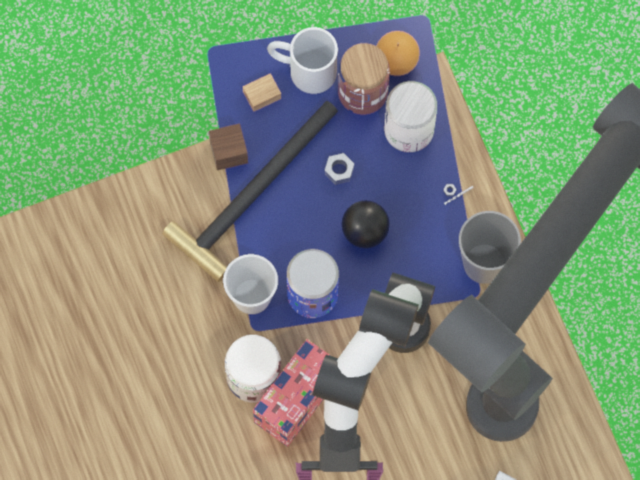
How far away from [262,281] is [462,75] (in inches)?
36.64

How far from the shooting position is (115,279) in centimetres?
377.0

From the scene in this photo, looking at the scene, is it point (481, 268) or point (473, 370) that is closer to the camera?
point (473, 370)

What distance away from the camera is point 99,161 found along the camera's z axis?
14.760ft

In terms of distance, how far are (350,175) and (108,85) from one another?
87.3 centimetres

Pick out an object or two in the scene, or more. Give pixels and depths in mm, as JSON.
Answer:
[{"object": "can", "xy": [312, 283], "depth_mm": 3652}, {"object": "box", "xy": [291, 395], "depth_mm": 3634}]

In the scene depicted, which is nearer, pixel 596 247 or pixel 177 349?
pixel 177 349

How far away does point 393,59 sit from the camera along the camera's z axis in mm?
3812

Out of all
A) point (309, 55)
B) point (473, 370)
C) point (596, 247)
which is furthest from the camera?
point (596, 247)

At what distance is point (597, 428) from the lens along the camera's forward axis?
12.155 feet

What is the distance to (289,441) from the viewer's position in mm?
3677

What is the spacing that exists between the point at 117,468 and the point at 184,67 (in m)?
1.076

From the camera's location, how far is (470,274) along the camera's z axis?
3.742 metres

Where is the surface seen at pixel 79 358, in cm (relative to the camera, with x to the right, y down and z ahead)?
(-35.0, 17.3, 373.4)

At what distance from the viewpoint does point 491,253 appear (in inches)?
148.70

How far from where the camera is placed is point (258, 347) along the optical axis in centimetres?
363.7

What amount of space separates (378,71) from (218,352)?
0.472m

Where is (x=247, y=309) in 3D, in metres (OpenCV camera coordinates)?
(-0.105, 0.101, 3.705)
